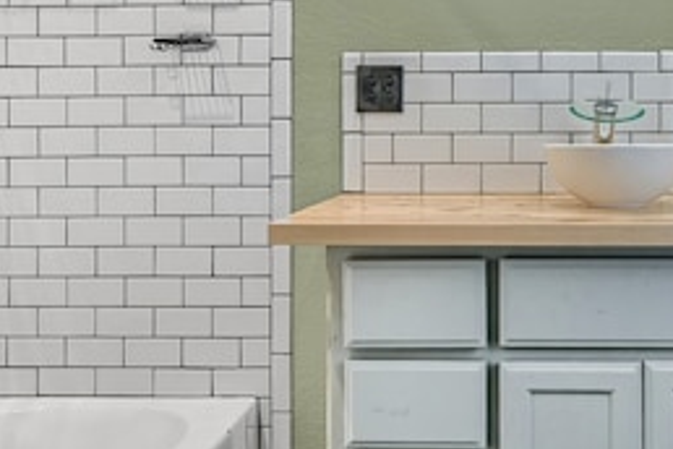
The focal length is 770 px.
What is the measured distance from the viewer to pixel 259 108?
2209mm

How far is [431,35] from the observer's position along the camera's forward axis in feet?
6.87

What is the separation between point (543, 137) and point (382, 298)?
2.61 feet

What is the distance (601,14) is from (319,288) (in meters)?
1.10

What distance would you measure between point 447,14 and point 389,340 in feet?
3.26

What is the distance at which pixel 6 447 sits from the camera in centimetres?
226

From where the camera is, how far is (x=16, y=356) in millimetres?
2418

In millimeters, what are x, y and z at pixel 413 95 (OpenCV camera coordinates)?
(221, -364, 2111)

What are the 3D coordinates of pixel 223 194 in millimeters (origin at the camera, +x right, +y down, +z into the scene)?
(-303, -94, 2258)

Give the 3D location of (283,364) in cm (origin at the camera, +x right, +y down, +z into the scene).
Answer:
(-13, 38, 227)

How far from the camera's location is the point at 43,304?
2393mm

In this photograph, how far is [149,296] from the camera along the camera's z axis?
2330mm

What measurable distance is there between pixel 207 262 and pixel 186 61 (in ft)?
1.87

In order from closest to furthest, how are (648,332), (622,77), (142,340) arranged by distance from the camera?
(648,332)
(622,77)
(142,340)

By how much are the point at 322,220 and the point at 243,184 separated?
79 cm

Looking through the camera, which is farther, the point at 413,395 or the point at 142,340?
the point at 142,340

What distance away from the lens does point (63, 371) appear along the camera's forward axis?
94.4 inches

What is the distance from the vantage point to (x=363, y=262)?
5.07ft

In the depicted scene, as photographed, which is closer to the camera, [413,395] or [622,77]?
[413,395]

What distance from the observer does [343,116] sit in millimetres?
2163

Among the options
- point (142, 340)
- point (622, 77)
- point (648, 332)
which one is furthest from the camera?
point (142, 340)

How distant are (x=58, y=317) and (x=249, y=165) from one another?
27.4 inches
